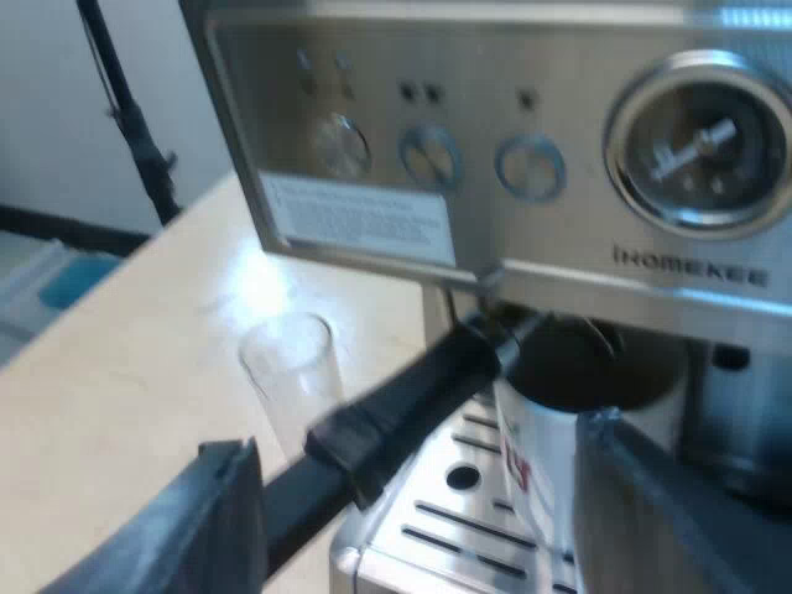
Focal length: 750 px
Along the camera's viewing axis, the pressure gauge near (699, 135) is 0.18 m out.
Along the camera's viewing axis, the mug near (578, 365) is 0.32 m out.
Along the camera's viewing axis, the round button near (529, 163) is 0.20 m out.
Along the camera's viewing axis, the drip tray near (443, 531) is 0.38 m out.
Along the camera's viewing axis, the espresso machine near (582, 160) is 0.20 m out.
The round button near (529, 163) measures 0.02 m across.
